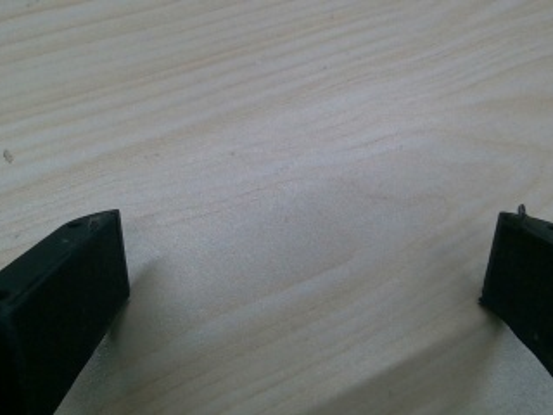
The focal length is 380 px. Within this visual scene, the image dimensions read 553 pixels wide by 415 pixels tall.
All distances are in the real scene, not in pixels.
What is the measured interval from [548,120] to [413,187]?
5.5 cm

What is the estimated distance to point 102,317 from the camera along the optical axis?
3.03 inches

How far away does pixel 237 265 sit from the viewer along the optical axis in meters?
0.101

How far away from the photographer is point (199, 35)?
14.1 centimetres

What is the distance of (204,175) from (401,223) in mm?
59

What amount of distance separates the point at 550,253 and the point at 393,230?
0.041 meters

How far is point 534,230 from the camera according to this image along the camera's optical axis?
0.237 feet

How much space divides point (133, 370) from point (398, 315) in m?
0.066

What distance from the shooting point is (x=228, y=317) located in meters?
0.094

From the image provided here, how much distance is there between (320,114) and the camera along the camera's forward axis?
0.124 metres

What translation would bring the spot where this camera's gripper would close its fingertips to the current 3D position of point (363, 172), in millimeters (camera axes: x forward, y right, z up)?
(0, 18, 18)

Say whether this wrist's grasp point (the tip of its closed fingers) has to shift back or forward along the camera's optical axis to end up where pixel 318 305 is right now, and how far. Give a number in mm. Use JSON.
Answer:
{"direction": "back", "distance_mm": 18}

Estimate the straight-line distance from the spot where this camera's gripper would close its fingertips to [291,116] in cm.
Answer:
3.9

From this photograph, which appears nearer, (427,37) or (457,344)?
(457,344)

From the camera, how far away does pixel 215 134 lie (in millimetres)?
120

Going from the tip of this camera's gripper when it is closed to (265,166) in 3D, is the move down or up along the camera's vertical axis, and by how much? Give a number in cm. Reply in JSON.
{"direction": "up", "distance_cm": 2.0}

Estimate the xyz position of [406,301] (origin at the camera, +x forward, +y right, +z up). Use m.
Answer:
(0.096, 0.033, -0.024)

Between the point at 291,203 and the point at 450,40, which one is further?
the point at 450,40

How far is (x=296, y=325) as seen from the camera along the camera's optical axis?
0.094m

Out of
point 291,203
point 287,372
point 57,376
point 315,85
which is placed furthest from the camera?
point 315,85

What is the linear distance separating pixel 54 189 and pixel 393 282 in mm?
101

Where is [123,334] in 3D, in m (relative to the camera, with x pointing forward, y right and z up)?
(0.093, -0.038, -0.032)

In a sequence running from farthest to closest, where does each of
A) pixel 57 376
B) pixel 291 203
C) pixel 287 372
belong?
pixel 291 203, pixel 287 372, pixel 57 376

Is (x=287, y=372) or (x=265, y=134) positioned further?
(x=265, y=134)

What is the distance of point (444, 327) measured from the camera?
0.093m

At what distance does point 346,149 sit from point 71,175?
85 mm

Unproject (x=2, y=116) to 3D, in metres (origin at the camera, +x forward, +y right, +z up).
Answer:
(0.124, -0.092, 0.030)
